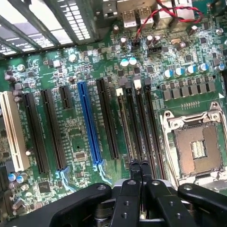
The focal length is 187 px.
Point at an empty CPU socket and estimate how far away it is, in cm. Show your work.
Pixel: (196, 149)
Edges: (190, 114), (208, 182)
Apparent span = sqrt((208 - 190)^2 + (182 - 114)^2) = 70 px
Actual span: about 8.0 cm
Distance from the camera = focal length * actual span / apparent span = 187 * 8.0 / 70 = 21.4 cm
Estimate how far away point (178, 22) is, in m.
0.18
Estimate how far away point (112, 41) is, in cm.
20.8
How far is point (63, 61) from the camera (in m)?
0.21
